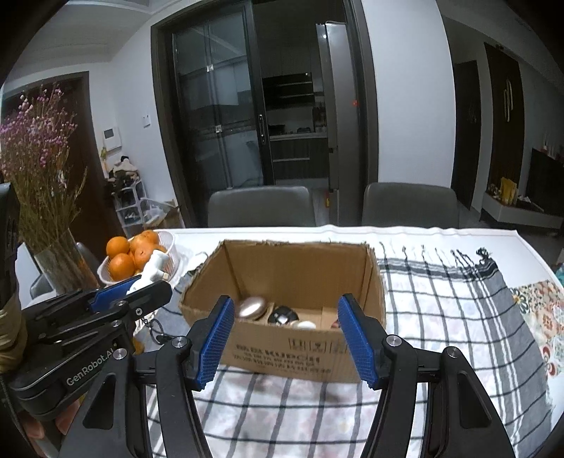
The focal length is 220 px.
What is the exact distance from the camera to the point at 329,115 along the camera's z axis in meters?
1.335

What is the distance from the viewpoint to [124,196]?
143.0 cm

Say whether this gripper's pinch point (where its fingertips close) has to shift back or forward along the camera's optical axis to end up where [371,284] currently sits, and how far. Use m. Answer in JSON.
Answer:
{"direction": "forward", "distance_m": 0.139}

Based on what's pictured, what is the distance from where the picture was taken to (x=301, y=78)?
8.419ft

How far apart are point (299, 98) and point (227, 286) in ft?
11.404

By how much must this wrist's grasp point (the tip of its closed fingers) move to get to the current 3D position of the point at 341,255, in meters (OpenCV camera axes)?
(0.080, -0.018, 0.176)

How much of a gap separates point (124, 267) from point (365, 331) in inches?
19.95

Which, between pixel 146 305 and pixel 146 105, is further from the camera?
pixel 146 105

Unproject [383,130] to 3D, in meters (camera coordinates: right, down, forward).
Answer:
(0.608, -0.692, 1.112)

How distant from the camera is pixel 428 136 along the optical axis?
105.3 cm

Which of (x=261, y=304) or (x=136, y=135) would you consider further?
(x=136, y=135)

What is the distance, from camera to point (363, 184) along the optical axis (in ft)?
4.823

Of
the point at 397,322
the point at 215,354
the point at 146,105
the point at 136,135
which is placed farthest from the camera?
the point at 136,135

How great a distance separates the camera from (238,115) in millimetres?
1309

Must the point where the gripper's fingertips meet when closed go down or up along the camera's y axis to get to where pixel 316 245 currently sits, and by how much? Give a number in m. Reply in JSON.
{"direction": "up", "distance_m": 0.033}

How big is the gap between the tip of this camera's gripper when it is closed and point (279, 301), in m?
0.266

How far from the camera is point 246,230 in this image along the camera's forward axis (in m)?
0.681

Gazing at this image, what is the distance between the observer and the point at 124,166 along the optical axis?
1.392 meters

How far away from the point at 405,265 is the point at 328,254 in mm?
268

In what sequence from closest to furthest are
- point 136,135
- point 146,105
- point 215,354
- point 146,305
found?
1. point 215,354
2. point 146,305
3. point 146,105
4. point 136,135

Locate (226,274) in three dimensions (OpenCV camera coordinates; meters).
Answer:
(-0.098, 0.053, 0.348)

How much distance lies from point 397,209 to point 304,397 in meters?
0.594

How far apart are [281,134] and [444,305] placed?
3.353 meters

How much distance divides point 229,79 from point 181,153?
709 millimetres

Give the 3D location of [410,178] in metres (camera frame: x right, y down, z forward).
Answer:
(0.838, -0.433, 1.239)

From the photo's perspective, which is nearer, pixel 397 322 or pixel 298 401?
pixel 298 401

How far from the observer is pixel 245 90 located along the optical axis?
1.197m
